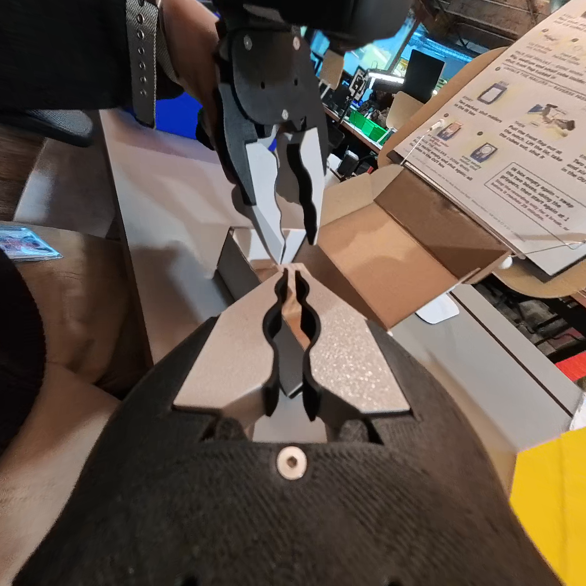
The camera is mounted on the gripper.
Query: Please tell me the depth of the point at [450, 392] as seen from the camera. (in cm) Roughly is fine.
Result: I'd estimate 31 centimeters.
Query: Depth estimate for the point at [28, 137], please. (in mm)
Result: The camera is 1294 millimeters from the point at [28, 137].
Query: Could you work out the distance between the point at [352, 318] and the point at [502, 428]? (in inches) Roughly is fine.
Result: Around 14 inches.
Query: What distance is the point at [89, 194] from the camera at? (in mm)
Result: I'd estimate 686 millimeters.
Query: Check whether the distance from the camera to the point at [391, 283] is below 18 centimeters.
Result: No
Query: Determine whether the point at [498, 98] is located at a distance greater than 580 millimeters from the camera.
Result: No
